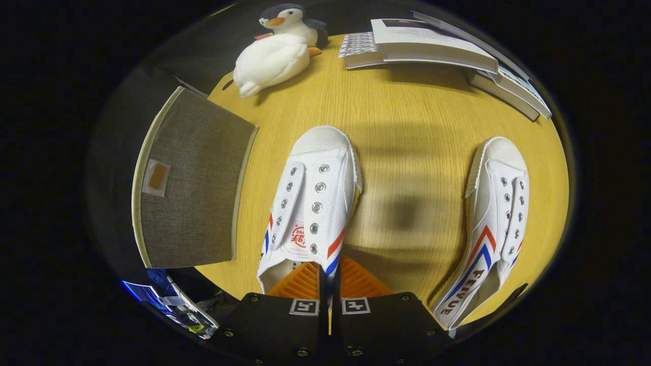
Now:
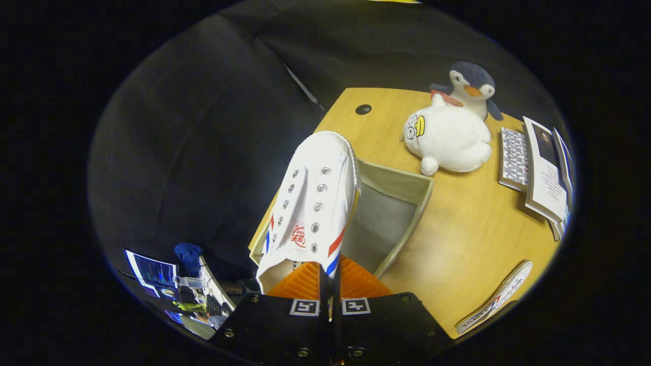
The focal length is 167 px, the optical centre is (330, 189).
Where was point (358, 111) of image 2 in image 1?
[224, 87]
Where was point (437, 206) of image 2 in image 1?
[271, 120]
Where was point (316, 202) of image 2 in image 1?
moved
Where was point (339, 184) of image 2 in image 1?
moved
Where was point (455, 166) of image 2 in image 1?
[268, 75]
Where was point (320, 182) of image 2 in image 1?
moved
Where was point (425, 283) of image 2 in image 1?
hidden
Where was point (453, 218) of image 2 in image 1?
[290, 123]
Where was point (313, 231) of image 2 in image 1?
moved
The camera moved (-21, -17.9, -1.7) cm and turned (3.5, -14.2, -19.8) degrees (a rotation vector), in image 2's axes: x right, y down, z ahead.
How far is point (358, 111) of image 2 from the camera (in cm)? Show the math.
Match in image 1: (224, 87)
Lens distortion: too large to triangulate
Depth by eye: about 50.5 cm
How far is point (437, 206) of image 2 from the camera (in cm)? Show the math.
Match in image 1: (271, 120)
Lens distortion: too large to triangulate
Depth by eye: about 29.5 cm
